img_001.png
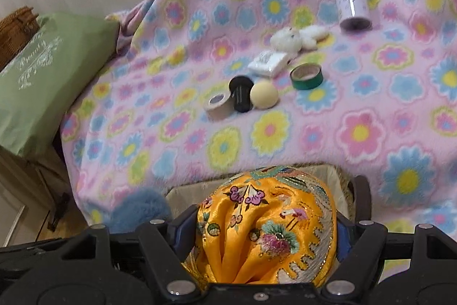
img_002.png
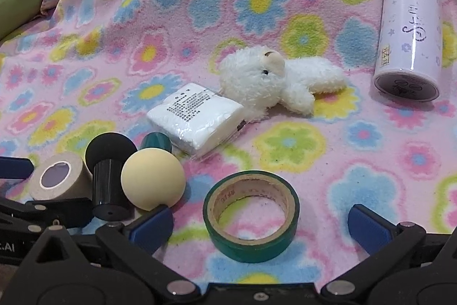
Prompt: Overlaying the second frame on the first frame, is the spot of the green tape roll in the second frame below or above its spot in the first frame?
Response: Below

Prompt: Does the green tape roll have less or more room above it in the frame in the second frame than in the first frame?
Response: More

